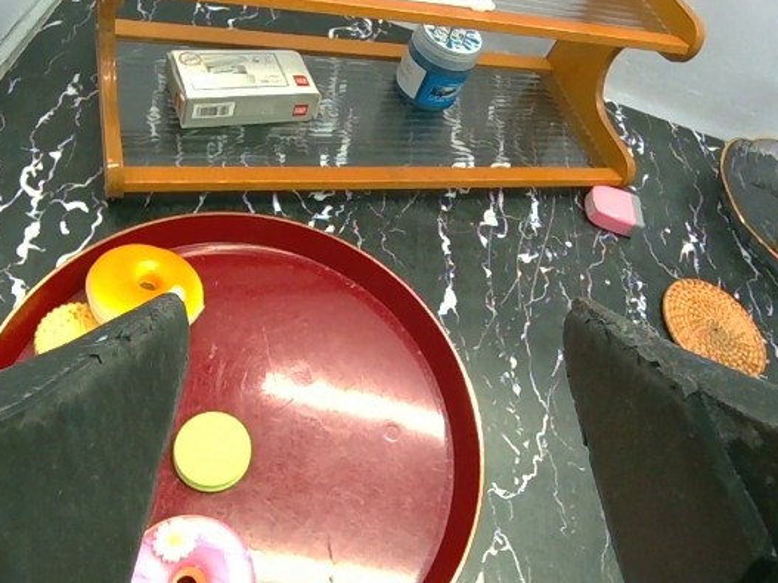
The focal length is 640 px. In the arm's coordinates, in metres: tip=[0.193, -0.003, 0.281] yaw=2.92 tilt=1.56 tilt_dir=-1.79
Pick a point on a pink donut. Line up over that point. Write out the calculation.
Pink donut: at (194, 552)
Going straight down, the gripper lands at: (228, 545)
Offset right in the picture: about -0.016 m
Offset up in the picture: about -0.006 m
Picture right, in the arm's axes = (cos(yaw), sin(yaw)) = (cos(2.92), sin(2.92)) = (-0.976, 0.220)
Picture up, in the arm's axes = (-sin(yaw), cos(yaw)) = (-0.220, -0.976)
Move = offset right * picture right + offset up * picture up = -0.016 * (-0.976, 0.220) + (-0.006) * (-0.220, -0.976) = (0.017, 0.002) m
Target = tip + move = (0.193, -0.003) + (0.017, 0.002) = (0.210, -0.001) m
Length of the move = sqrt(0.017^2 + 0.002^2) = 0.017 m
Lined up before moving (within 0.02 m)? 0.017 < 0.02, so yes
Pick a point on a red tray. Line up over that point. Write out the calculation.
Red tray: at (324, 354)
Going straight down, the gripper lands at: (228, 545)
Offset right in the picture: about 0.050 m
Offset up in the picture: about 0.132 m
Picture right, in the arm's axes = (cos(yaw), sin(yaw)) = (cos(2.92), sin(2.92)) = (-0.976, 0.220)
Picture up, in the arm's axes = (-sin(yaw), cos(yaw)) = (-0.220, -0.976)
Move = offset right * picture right + offset up * picture up = 0.050 * (-0.976, 0.220) + 0.132 * (-0.220, -0.976) = (-0.078, -0.118) m
Target = tip + move = (0.193, -0.003) + (-0.078, -0.118) = (0.115, -0.121) m
Length of the move = sqrt((-0.078)^2 + (-0.118)^2) = 0.141 m
Lined up before moving (within 0.02 m)? 0.141 >= 0.02, so no
